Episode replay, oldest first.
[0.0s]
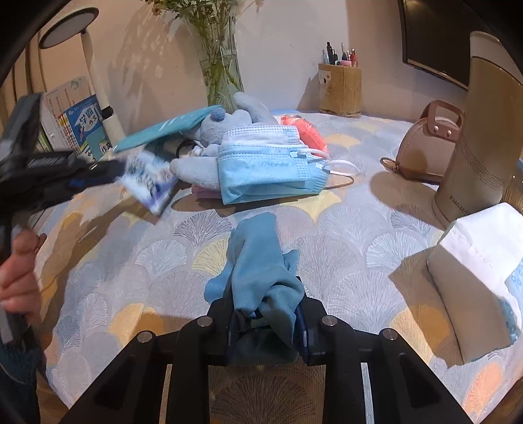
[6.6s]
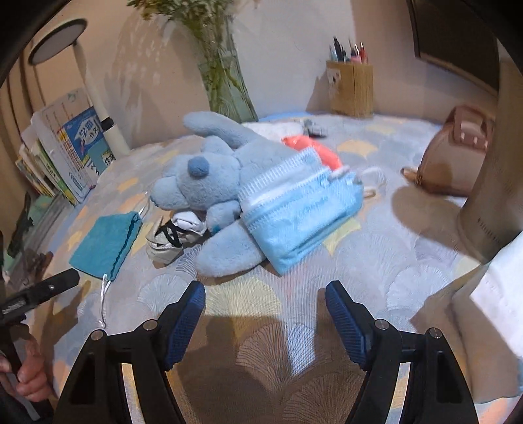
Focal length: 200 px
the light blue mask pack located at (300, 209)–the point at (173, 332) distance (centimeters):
10.3
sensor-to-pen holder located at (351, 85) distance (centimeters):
25.8
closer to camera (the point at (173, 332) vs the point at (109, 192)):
point at (173, 332)
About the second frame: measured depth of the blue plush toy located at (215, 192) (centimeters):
14.2
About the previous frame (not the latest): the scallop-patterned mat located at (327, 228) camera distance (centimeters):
15.4
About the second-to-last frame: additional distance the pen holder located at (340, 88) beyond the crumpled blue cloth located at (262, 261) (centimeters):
18.8
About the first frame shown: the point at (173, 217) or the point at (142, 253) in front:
point at (142, 253)
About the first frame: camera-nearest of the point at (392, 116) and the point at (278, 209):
point at (278, 209)
